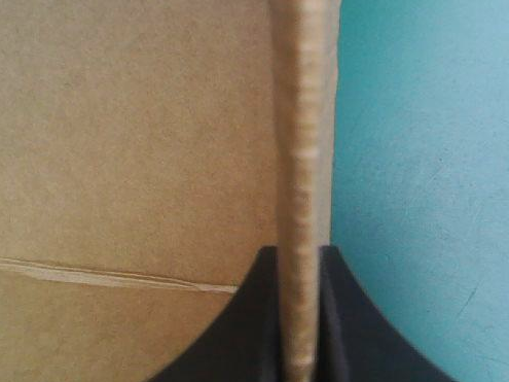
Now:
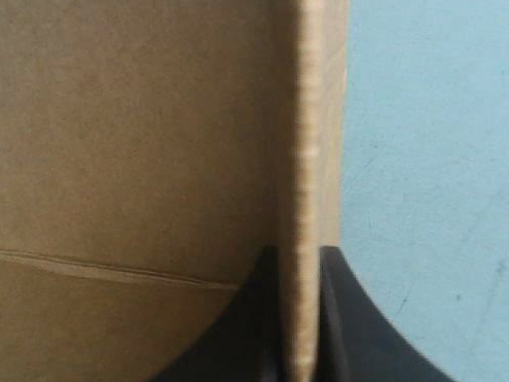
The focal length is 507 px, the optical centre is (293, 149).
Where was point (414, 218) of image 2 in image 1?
[480, 219]
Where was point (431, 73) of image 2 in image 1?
[491, 92]
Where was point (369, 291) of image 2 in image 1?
[438, 284]
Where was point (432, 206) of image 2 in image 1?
[497, 208]
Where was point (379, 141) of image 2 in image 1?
[444, 154]
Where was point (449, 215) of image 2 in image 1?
out of view
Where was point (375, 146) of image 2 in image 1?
[440, 159]
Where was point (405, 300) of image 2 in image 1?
[473, 292]
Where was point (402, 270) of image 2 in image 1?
[469, 265]
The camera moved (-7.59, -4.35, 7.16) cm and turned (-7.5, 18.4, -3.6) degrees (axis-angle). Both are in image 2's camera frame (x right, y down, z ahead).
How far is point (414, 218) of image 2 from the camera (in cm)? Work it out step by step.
Match in image 1: (480, 219)
Lens distortion: small
Corrected for the turn = (480, 219) rotated by (7.5, -18.4, 3.6) degrees = (306, 155)
Shift in x = 306 - 414 = -108 px
Pixels from centre = 306 - 293 = 13 px
Depth = (focal length * move right - pixels from centre * move ahead) / shift = (507 * (-7.59) - 13 * 7.16) / (-108) = (-3848.13 - 93.08) / (-108) = -3941.21 / (-108) = 36.5 cm
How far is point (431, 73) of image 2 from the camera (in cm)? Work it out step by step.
Match in image 1: (491, 92)
Lens distortion: small
Corrected for the turn = (491, 92) rotated by (7.5, -18.4, 3.6) degrees = (326, 36)
Shift in x = 326 - 431 = -105 px
Pixels from centre = 326 - 293 = 33 px
Depth = (focal length * move right - pixels from centre * move ahead) / shift = (507 * (-7.59) - 33 * 7.16) / (-105) = (-3848.13 - 236.28) / (-105) = -4084.41 / (-105) = 38.9 cm
